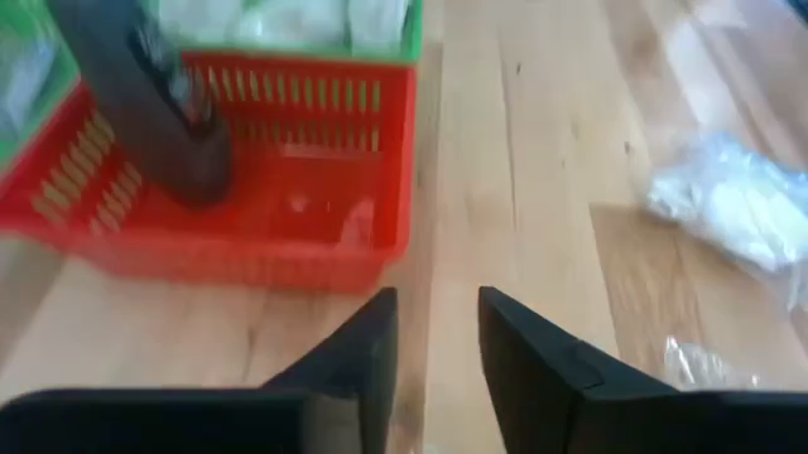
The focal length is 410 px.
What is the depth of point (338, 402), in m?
0.045
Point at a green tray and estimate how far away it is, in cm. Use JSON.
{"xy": [27, 20], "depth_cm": 26.2}
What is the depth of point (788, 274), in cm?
21.2
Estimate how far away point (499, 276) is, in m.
0.206
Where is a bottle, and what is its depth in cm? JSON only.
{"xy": [167, 124], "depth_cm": 16.6}
